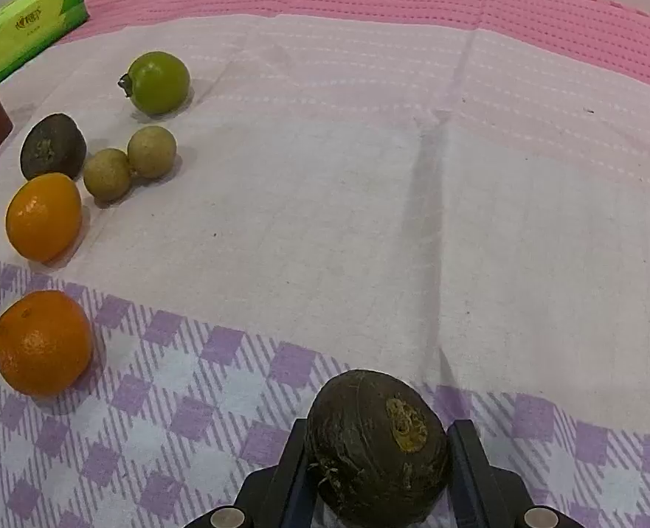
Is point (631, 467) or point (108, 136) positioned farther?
point (108, 136)

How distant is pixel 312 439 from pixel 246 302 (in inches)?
2.58

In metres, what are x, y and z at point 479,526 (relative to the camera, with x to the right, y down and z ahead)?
(0.028, 0.048, 0.071)

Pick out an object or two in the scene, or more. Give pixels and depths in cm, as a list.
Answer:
- dark brown fruit [378, 457]: 9.3 cm

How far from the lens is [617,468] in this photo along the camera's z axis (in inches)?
4.17

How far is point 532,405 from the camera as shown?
0.122 m

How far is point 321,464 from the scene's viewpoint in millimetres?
97

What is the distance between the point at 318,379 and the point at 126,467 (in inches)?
2.73

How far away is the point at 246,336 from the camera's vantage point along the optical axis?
148mm

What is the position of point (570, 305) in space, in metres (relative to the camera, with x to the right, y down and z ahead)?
(0.085, 0.013, 0.141)

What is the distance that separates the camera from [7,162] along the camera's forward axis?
0.243 m

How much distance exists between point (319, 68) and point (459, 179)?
0.118 metres

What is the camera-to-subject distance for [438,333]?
0.140m

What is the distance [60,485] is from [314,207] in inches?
5.54

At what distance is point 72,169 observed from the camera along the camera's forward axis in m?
0.211

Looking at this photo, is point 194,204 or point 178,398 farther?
point 194,204

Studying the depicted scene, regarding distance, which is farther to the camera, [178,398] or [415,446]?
[178,398]

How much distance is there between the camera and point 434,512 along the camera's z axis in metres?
0.106
